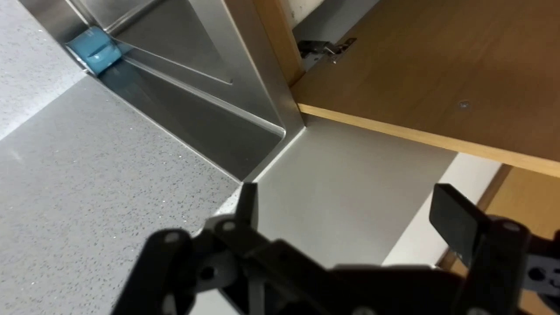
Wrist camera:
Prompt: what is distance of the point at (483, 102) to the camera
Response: Its depth is about 33.1 cm.

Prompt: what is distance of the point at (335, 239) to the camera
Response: Its depth is about 37.5 cm.

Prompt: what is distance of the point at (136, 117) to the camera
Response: Its depth is about 68.5 cm.

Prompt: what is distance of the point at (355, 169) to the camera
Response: Its depth is about 42.5 cm.

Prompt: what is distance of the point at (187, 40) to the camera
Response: Its depth is about 65.1 cm.

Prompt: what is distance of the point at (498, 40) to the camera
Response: Its depth is about 37.9 cm.

